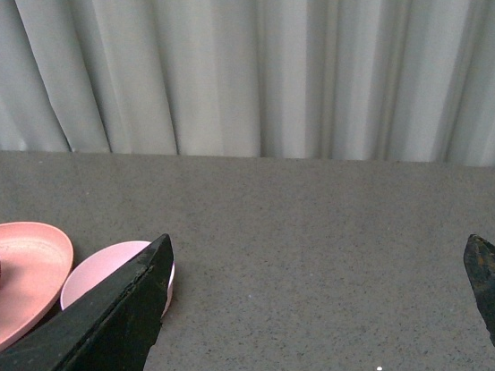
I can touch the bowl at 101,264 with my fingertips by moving 22.7 centimetres to the left, 24.9 centimetres down and 23.2 centimetres forward.
